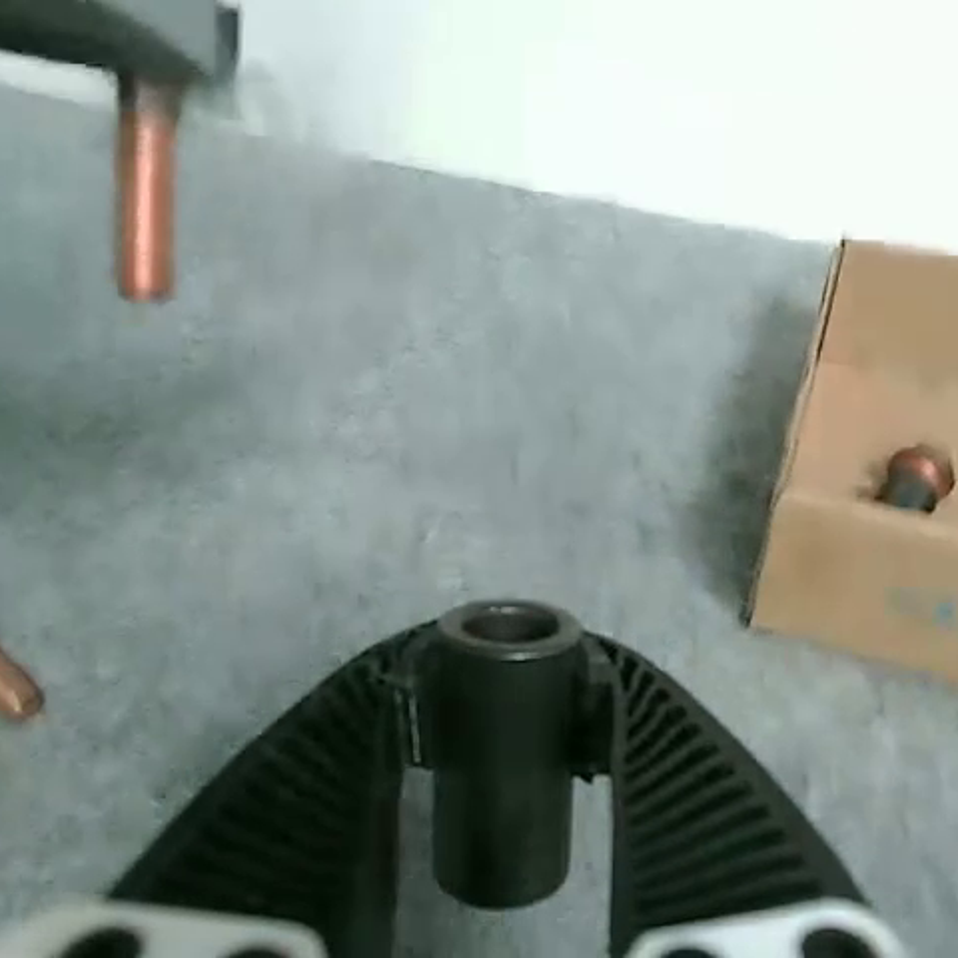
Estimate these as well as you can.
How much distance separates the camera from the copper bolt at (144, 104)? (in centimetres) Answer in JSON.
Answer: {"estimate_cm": 14.2}
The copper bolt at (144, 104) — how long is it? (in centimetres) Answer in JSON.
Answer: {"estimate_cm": 3.3}
